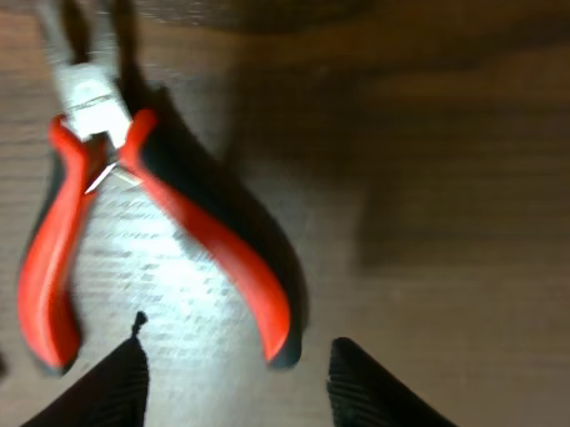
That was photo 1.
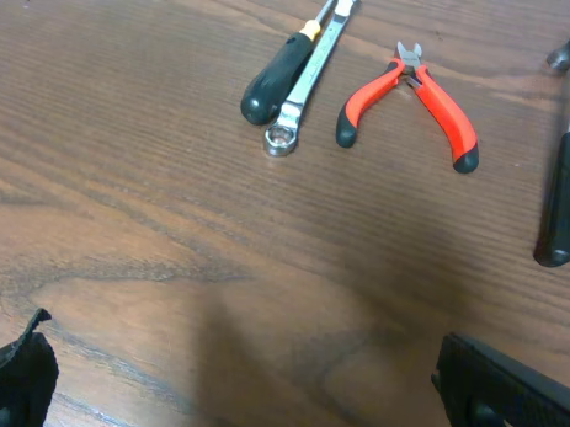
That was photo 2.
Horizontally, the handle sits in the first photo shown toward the left.
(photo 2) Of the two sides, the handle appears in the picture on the right.
